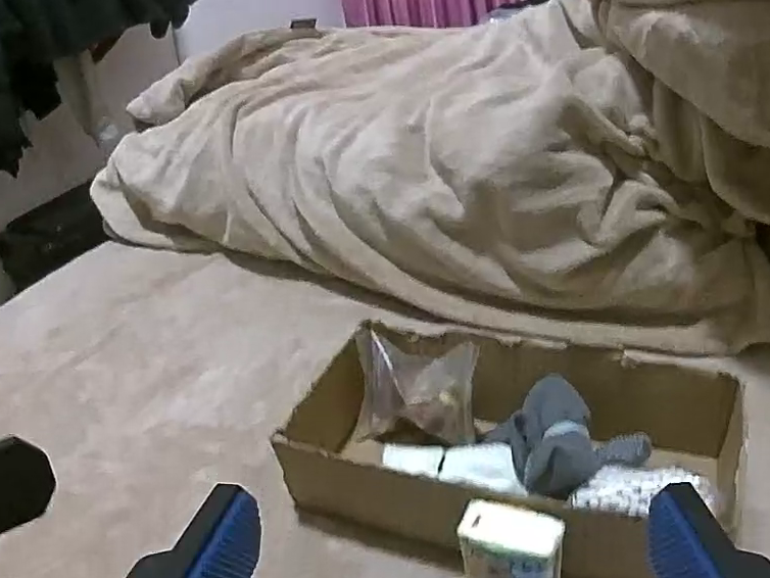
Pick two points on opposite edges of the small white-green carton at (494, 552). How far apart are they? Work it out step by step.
Physical size ≈ 4.9 cm
Opposite edges: (458, 546), (561, 565)
Apparent size = √((561 − 458)² + (565 − 546)²) = 105 px
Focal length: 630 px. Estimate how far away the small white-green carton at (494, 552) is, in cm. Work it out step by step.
Depth = focal length × physical size / apparent size = 630 × 4.9 / 105 = 29.4 cm
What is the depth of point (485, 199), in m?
0.51
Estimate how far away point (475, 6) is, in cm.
264.8
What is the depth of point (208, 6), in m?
2.22
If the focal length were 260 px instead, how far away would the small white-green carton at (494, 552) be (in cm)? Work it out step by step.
Depth = focal length × physical size / apparent size = 260 × 4.9 / 105 = 12.1 cm
